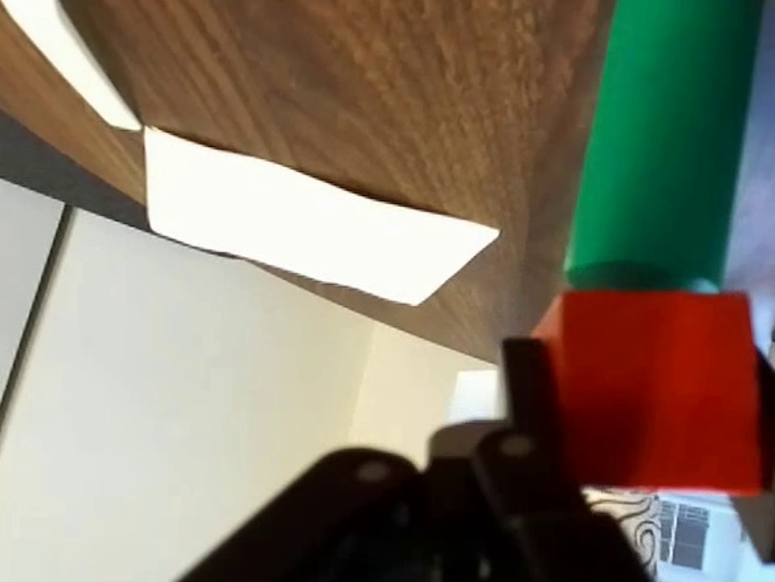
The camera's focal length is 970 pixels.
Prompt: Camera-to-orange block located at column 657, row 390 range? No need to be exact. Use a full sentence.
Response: The range from the camera to the orange block located at column 657, row 390 is 14 centimetres.

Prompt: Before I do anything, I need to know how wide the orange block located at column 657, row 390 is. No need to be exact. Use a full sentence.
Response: From the image, the width of the orange block located at column 657, row 390 is estimated at 3 centimetres.

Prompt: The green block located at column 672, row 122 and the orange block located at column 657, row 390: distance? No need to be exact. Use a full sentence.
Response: The orange block located at column 657, row 390 lies at a distance from the green block located at column 672, row 122 of about 6 centimetres.

